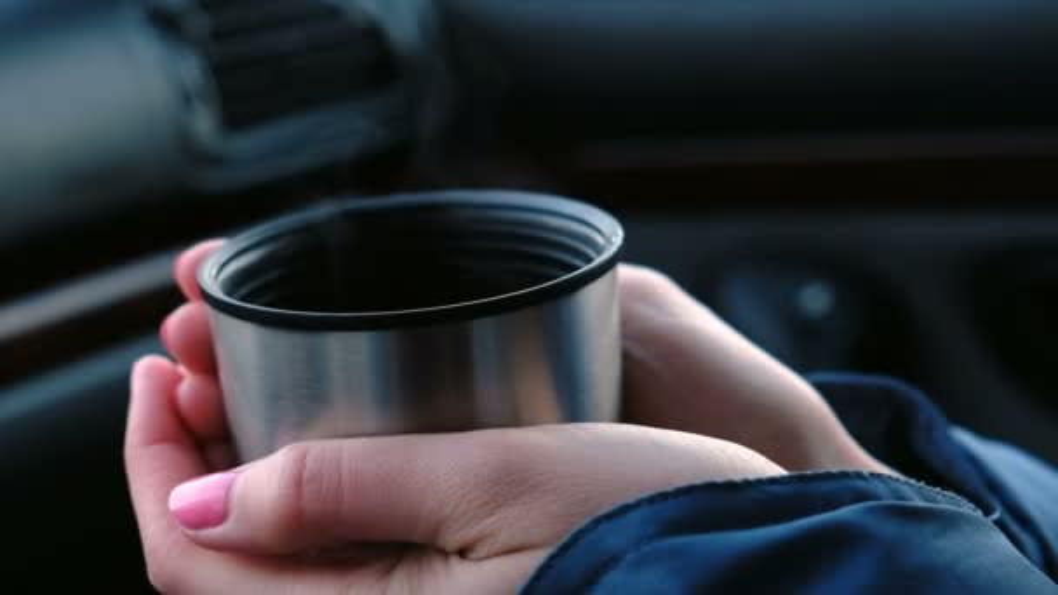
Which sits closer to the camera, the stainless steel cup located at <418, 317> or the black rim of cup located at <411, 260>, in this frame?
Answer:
The stainless steel cup
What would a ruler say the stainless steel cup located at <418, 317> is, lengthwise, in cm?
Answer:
7.4 centimetres
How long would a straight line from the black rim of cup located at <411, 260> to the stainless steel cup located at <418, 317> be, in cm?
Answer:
7.9 centimetres
